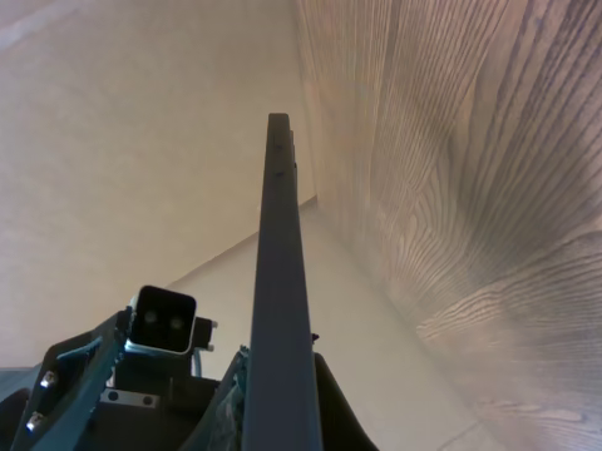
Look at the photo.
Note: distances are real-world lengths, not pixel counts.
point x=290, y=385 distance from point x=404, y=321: 903 mm.
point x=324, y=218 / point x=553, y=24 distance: 820 mm.
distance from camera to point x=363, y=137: 522 mm.
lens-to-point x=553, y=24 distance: 216 mm.
